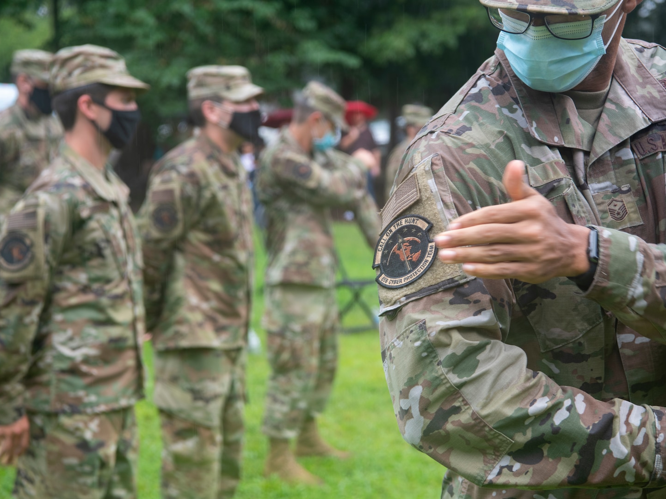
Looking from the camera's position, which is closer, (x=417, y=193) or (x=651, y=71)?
(x=417, y=193)

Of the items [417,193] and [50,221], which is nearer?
[417,193]

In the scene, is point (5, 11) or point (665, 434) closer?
point (665, 434)

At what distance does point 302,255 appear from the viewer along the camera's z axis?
5.22 meters

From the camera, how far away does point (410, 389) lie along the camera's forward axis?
140 centimetres

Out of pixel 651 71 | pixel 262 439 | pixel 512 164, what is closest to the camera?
pixel 512 164

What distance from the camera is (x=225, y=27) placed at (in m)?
17.9

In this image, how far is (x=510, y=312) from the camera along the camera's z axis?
1503 mm

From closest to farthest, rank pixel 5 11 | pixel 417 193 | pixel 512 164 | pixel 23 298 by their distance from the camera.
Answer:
pixel 512 164, pixel 417 193, pixel 23 298, pixel 5 11

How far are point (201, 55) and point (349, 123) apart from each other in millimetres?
4294

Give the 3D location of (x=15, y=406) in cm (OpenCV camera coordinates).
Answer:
(-135, 67, 299)

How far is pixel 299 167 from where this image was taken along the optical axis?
16.8ft

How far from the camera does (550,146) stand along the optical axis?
62.5 inches

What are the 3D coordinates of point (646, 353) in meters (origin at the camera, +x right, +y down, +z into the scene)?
(0.72, 0.24, 1.59)

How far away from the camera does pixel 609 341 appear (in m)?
1.58

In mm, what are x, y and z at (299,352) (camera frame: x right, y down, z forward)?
(-249, 759, 5120)

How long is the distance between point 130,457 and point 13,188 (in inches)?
137

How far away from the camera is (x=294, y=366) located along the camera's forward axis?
16.9ft

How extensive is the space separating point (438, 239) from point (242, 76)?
3.81 metres

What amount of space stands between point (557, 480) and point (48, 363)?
2487 millimetres

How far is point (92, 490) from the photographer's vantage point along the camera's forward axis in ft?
10.3

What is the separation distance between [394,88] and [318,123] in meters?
16.2

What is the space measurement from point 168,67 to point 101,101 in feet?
47.0
